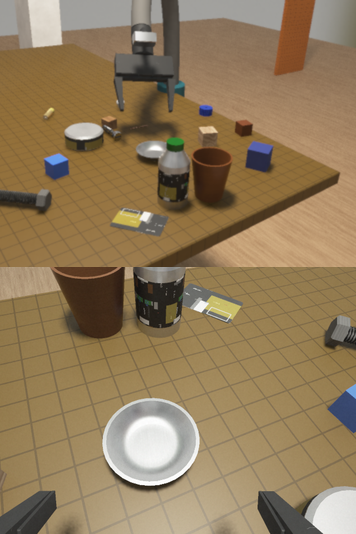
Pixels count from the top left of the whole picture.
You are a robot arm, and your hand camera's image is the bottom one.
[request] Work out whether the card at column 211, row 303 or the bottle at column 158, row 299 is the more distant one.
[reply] the card
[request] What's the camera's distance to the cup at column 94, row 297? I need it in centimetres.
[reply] 25.9 centimetres
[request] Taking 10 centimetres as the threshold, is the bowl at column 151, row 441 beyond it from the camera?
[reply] yep
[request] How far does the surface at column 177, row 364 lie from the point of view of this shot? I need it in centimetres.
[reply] 29.6 centimetres
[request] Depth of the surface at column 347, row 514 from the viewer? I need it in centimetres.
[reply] 18.0 centimetres
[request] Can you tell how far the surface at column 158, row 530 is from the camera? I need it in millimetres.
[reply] 198 millimetres
